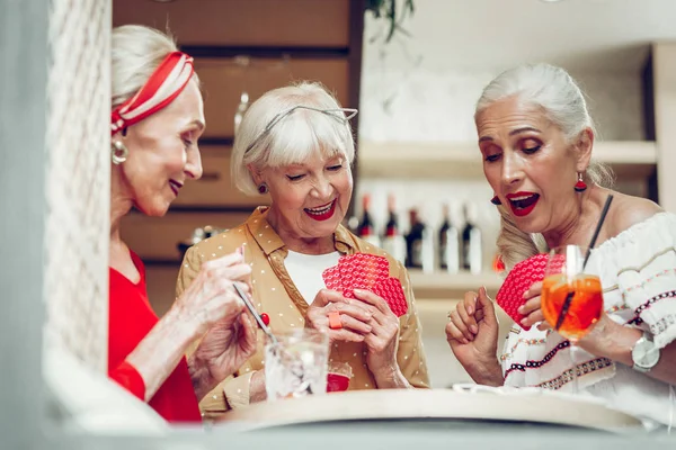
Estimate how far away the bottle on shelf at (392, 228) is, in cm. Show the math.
Endpoints: (394, 197), (394, 257)
Real size ≈ 30.7 cm
Size in the image = 257 − 197 = 60 px
Focal length ≈ 860 px
Depth = focal length × real size / size in the image = 860 × 30.7 / 60 = 440.0 cm
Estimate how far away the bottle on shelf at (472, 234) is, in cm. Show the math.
Endpoints: (467, 203), (467, 270)
Real size ≈ 34.5 cm
Size in the image = 270 − 203 = 67 px
Depth = focal length × real size / size in the image = 860 × 34.5 / 67 = 442.8 cm
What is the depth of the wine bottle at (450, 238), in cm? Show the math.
Endpoints: (447, 203), (449, 272)
Real size ≈ 35.1 cm
Size in the image = √((449 − 447)² + (272 − 203)²) = 69 px
Depth = focal length × real size / size in the image = 860 × 35.1 / 69 = 437.5 cm
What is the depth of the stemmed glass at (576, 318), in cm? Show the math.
Endpoints: (575, 246), (575, 391)
Real size ≈ 25.1 cm
Size in the image = 391 − 246 = 145 px
Depth = focal length × real size / size in the image = 860 × 25.1 / 145 = 148.9 cm
